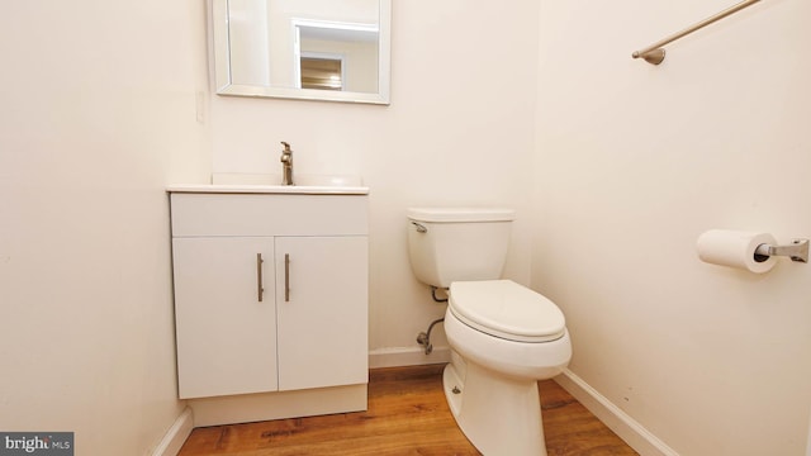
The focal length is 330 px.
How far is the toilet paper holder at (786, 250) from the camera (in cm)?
66.5
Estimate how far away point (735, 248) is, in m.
0.700
